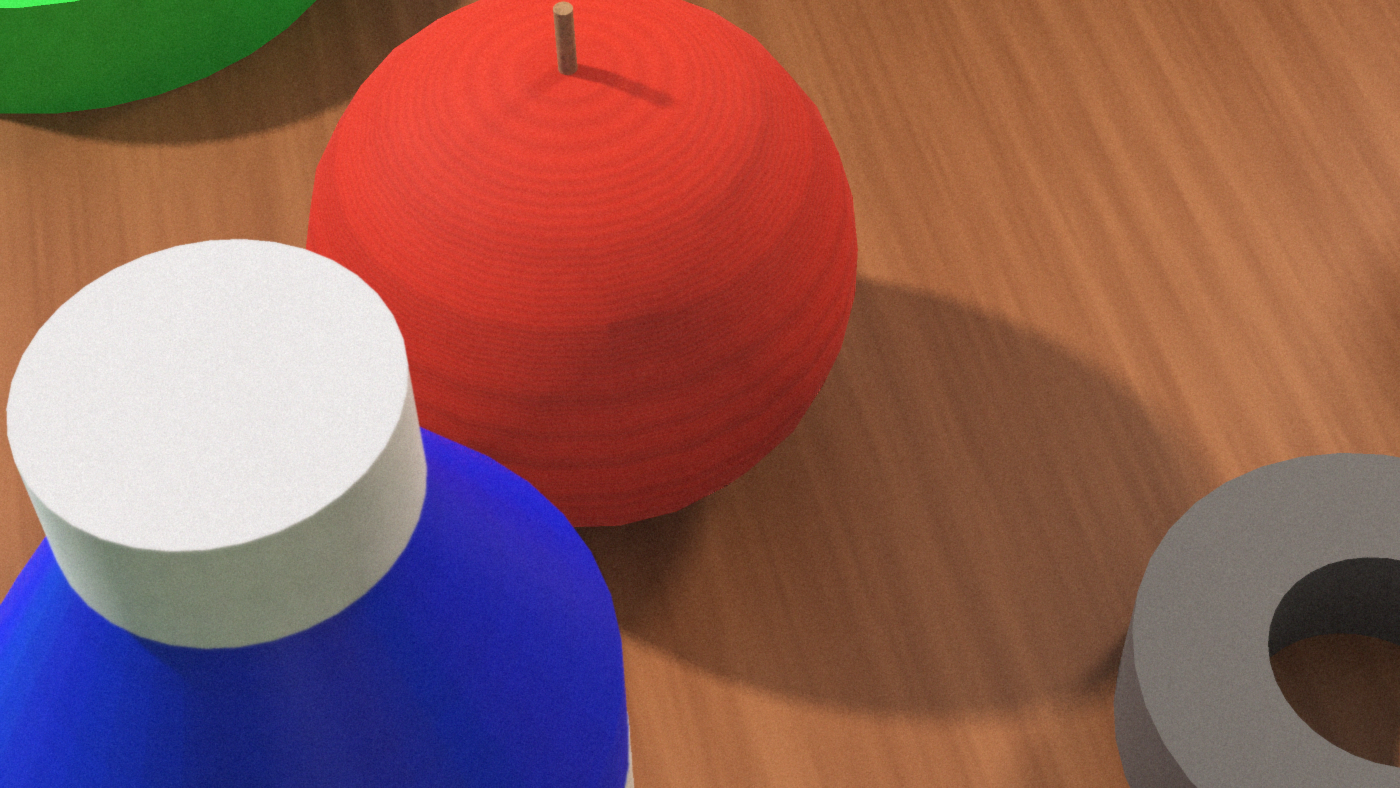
What is the direct line distance between the surface at (680, 347) and the surface at (653, 199)?
Answer:
0.019 metres
Which is the more faraway one, the surface at (653, 199) or the surface at (715, 494)?
Answer:
the surface at (715, 494)
Camera distance of the surface at (509, 142)?
Answer:
0.281 metres
Quick check: how far is the surface at (715, 494) from the surface at (417, 190)?
Answer:
0.074 metres
Report the depth value at the surface at (680, 347).
Answer:
0.282 metres
How much distance separates the camera from the surface at (574, 407)?
Answer:
0.283 metres
